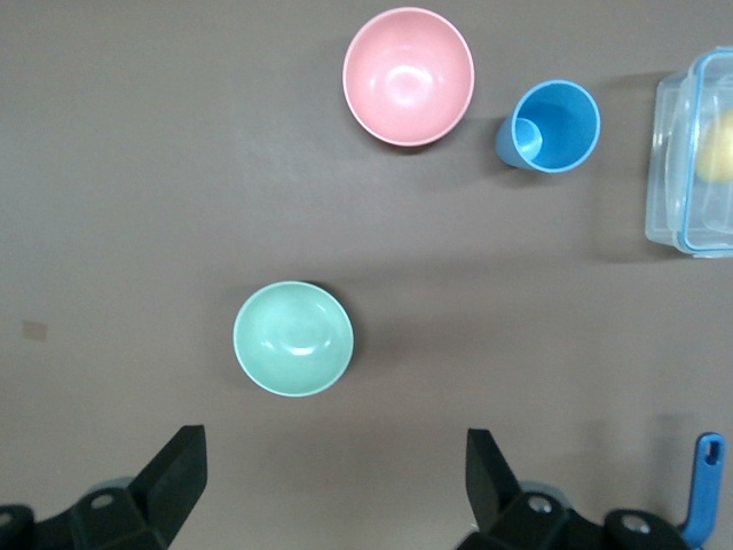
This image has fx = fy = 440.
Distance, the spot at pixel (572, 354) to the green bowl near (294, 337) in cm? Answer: 34.9
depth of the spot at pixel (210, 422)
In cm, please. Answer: 57.0
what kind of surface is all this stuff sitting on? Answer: plain smooth grey-beige surface
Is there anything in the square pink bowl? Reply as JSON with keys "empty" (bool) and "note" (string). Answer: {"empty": true, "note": "The pink bowl is round, not square."}
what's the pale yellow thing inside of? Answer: a clear lidded container
